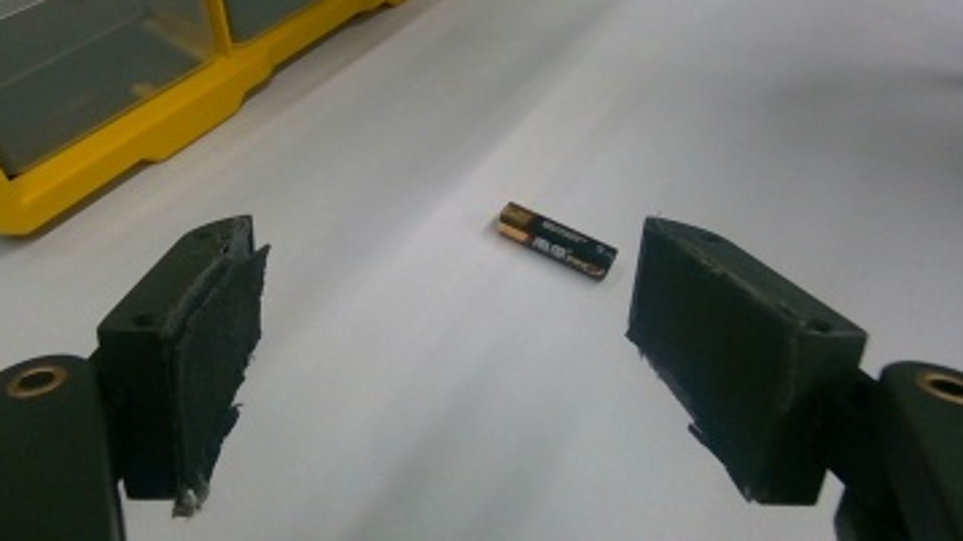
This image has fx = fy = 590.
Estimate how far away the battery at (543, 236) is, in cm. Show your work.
Physical size ≈ 4.8 cm
Edge pixels: (501, 217), (609, 265)
Size in the image = √((609 - 501)² + (265 - 217)²) = 118 px
Depth = focal length × physical size / size in the image = 590 × 4.8 / 118 = 24.0 cm
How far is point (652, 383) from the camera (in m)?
0.21
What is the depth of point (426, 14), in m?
0.38
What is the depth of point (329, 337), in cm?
22.3
